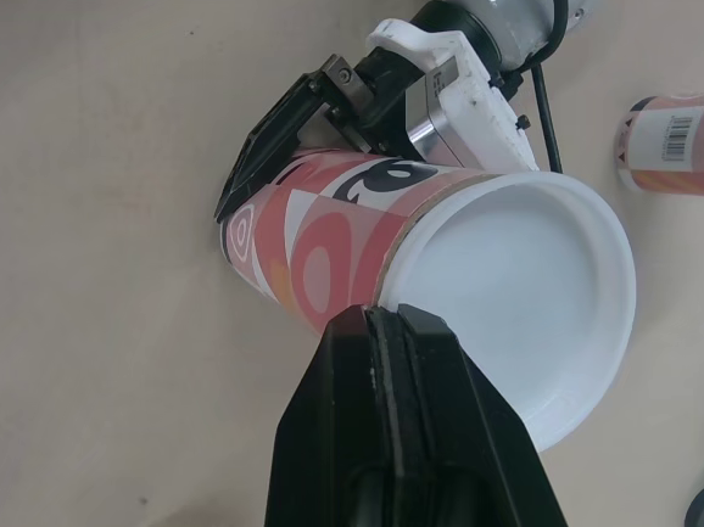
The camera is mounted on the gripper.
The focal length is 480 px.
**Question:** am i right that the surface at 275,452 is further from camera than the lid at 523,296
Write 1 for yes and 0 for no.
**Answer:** 0

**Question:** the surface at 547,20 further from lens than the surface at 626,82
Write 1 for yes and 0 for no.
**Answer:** 0

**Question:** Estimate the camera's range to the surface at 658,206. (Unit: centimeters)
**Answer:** It's 36.1 centimetres away.

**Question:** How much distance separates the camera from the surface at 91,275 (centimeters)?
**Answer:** Looks like 20.1 centimetres.

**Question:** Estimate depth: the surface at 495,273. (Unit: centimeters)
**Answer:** 11.8 centimetres or so.

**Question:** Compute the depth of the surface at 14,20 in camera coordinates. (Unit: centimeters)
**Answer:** It's roughly 17.3 centimetres from the lens.

